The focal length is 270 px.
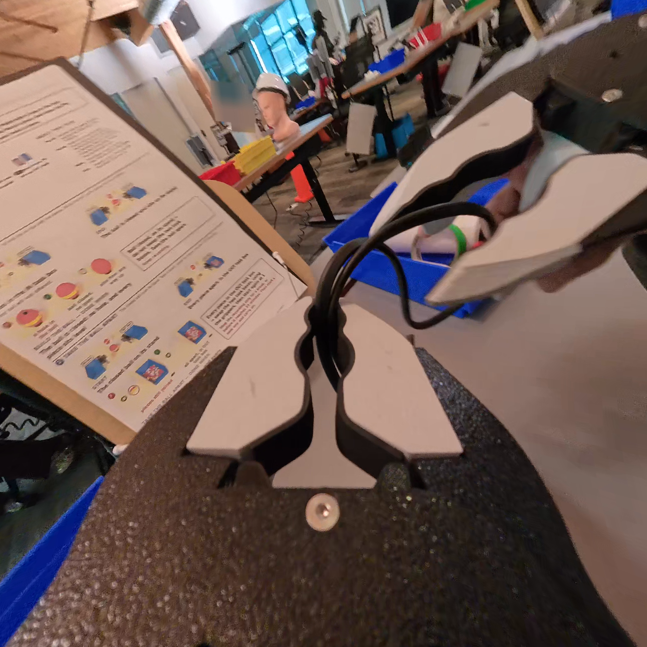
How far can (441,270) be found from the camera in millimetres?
338

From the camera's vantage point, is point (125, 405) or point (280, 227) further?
point (280, 227)

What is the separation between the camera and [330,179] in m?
3.574

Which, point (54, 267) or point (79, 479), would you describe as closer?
point (54, 267)

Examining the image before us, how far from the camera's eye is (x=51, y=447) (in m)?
1.644

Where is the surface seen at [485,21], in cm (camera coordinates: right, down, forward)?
(203.0, -378.0, 343.0)

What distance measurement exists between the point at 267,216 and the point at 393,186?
3.405 m

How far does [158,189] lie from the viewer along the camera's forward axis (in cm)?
36.7

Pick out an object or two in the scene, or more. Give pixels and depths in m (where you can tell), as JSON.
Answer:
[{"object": "board", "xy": [104, 227], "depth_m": 0.334}, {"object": "grey table", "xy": [528, 386], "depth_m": 0.300}, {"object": "blue bin", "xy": [387, 269]}, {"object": "black cable", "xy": [355, 252]}]

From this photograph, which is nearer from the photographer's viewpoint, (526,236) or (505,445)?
(505,445)

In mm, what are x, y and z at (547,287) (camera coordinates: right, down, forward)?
(132, -21, 160)

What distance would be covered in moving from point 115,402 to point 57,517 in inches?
77.55

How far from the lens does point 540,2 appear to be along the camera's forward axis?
27.69 inches

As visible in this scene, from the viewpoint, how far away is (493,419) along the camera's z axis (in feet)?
0.229

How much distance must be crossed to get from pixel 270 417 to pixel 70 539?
44.4 centimetres

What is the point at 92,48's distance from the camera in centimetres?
492.5

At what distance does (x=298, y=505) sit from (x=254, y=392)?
0.034 metres

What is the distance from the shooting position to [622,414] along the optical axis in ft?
0.823
